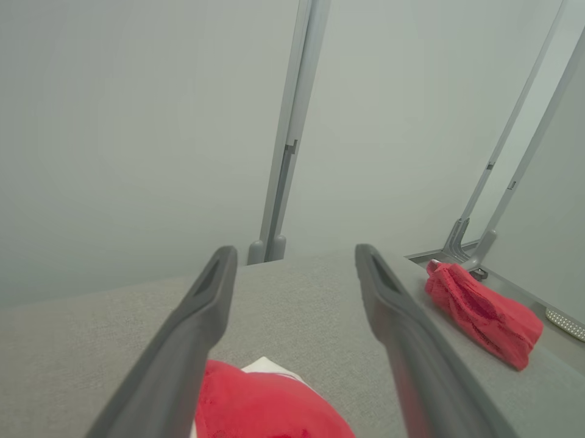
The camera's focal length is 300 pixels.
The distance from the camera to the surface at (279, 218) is 78 centimetres.
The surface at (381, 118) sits 80 centimetres from the camera.
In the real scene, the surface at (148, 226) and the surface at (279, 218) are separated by 31 centimetres, point to point.
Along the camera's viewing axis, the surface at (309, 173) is 76 centimetres out.
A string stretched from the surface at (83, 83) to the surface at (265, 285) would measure 40 centimetres.
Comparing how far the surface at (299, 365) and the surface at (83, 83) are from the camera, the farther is the surface at (83, 83).
